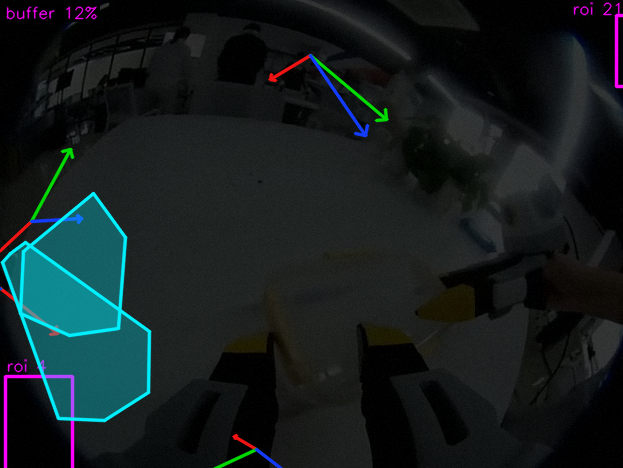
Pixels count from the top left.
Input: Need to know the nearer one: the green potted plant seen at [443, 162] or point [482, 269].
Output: Point [482, 269]
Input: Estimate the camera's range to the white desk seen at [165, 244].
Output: ~19.7 cm
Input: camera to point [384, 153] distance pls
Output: ~80.4 cm
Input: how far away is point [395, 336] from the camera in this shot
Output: ~9.4 cm
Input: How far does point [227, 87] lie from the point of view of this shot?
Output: ~66.9 cm
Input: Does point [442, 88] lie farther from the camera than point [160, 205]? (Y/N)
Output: Y
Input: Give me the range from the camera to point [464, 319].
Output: ~12.2 cm
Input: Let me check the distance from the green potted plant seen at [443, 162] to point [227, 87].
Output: ~89.9 cm
